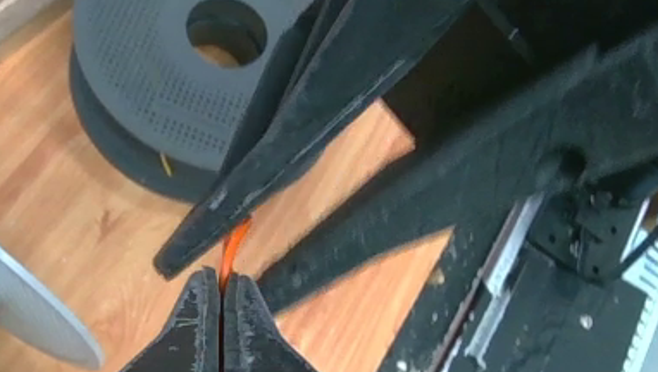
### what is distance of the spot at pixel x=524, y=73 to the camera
The depth is 0.167m.

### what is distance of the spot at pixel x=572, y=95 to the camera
The depth is 0.140m.

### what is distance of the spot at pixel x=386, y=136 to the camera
The depth is 0.576m.

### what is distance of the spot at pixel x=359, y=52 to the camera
The depth is 0.145m.

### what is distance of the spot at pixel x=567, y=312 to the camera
The depth is 0.569m.

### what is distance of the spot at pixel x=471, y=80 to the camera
The depth is 0.177m.

